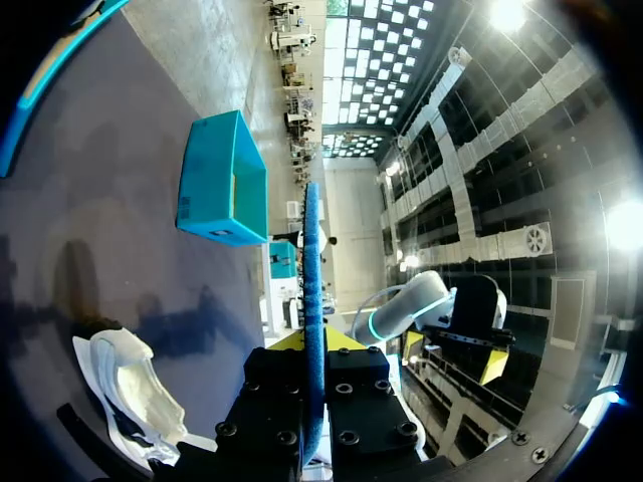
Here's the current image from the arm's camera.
Which is farther out, the point at column 248, row 203 or the point at column 474, row 362? Tell me briefly.
=> The point at column 474, row 362, I'd say.
Which is farther out, the point at column 241, row 152 or the point at column 278, row 290? Answer in a sentence.
=> I'd go with the point at column 278, row 290.
Distance from camera: which is greater, the point at column 322, row 124 or the point at column 380, row 198? Answer in a sentence.
=> I'd go with the point at column 380, row 198.
What's the distance to the point at column 182, row 330 from the camera position, in m? Tell me briefly.
=> Approximately 0.37 m.
Not the pixel distance, the real one: how far is the point at column 474, row 362 from the point at column 380, row 198, in m? Answer in a sentence.
=> It comes to 7.45 m.
How much is the distance from the point at column 182, row 330 to the point at column 278, row 290, in m? Answer in a sentence.
=> It comes to 1.45 m.
